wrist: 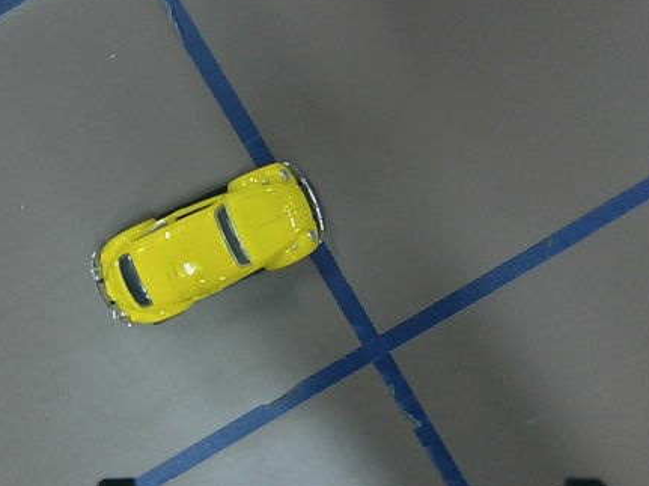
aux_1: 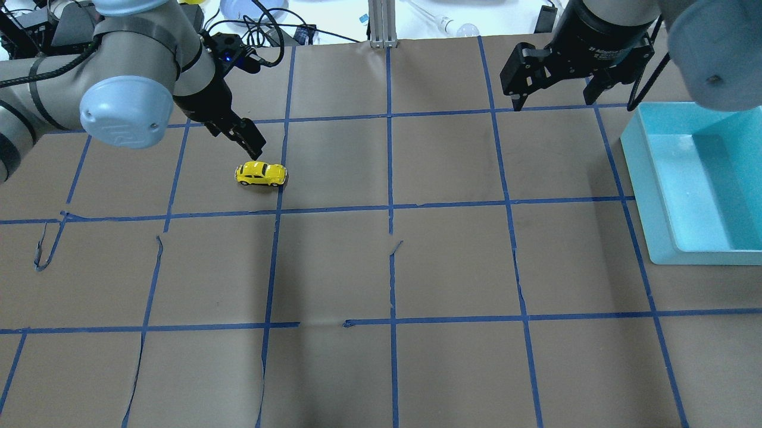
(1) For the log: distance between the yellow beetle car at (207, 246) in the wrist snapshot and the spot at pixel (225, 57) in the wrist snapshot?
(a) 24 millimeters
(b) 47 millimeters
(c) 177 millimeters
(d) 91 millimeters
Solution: d
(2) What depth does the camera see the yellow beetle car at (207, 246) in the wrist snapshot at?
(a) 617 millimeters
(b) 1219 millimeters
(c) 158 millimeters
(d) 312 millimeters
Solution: d
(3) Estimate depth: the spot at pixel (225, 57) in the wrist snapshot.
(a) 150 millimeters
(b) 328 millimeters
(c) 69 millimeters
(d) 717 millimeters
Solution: b
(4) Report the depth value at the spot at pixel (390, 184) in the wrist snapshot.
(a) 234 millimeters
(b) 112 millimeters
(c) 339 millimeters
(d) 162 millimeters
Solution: c
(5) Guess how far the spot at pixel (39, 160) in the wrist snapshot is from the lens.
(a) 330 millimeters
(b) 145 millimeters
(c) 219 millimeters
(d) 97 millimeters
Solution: a
